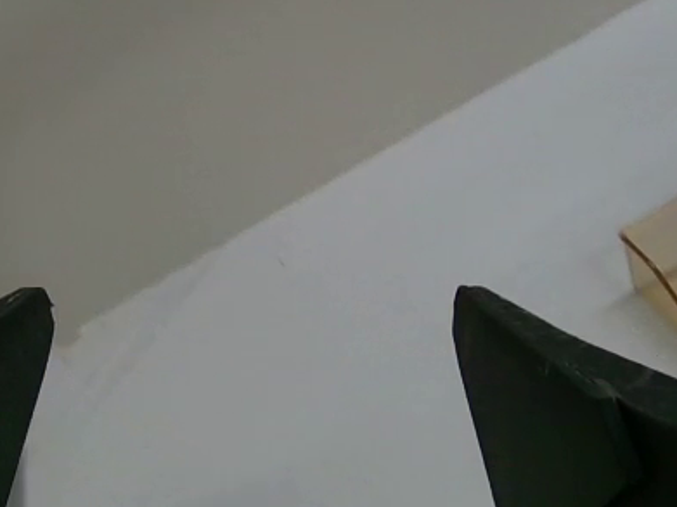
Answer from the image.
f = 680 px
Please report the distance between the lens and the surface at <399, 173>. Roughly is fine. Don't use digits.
Six hundred forty-nine millimetres
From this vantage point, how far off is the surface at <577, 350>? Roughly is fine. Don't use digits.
One hundred seven millimetres
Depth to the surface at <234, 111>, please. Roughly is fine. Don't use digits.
Five hundred eighty-two millimetres
